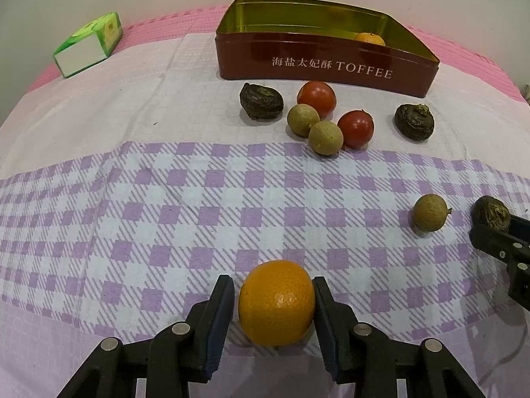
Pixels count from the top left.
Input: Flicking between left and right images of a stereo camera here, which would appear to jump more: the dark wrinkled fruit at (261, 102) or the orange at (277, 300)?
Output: the orange
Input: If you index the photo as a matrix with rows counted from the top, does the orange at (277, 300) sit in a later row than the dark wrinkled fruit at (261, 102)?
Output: yes
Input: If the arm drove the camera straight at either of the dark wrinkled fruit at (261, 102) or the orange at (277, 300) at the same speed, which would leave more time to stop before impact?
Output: the dark wrinkled fruit
